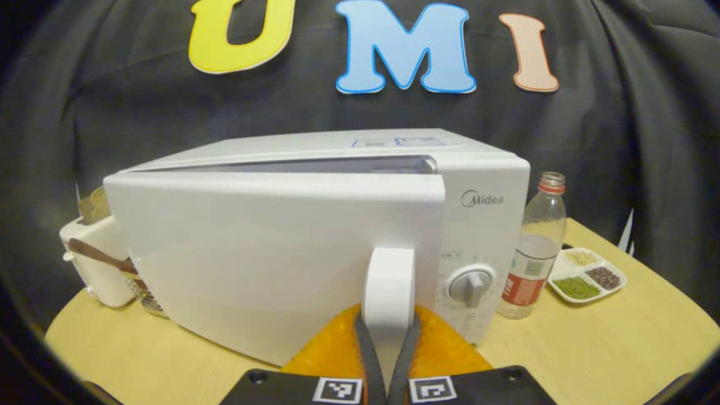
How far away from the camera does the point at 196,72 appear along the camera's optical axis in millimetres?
541

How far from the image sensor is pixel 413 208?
12.7cm

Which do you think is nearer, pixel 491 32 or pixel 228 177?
pixel 228 177

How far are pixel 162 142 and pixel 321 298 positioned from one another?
29.27 inches

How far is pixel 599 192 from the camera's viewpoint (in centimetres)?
61.1

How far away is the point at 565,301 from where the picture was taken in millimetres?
315

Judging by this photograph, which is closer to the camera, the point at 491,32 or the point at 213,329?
the point at 213,329

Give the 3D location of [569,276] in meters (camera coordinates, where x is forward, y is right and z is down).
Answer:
(0.354, 0.372, 0.162)

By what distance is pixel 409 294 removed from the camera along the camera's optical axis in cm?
11.4

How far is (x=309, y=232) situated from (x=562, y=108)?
0.800m

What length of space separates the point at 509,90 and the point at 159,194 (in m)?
0.759

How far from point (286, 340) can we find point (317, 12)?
770mm

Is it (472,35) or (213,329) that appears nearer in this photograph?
(213,329)

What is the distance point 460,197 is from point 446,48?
1.973 feet

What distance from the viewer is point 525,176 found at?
174 millimetres

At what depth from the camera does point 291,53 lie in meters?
0.563

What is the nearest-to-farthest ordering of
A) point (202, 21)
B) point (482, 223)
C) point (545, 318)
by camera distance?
point (482, 223), point (545, 318), point (202, 21)

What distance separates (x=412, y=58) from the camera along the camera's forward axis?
22.62 inches

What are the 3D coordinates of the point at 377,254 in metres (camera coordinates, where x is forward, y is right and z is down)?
(0.133, 0.008, 0.030)

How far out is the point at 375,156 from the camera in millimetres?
196

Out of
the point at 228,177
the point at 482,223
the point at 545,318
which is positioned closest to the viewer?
the point at 228,177

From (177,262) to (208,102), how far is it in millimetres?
591

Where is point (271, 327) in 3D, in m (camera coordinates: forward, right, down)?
(0.187, -0.074, 0.116)
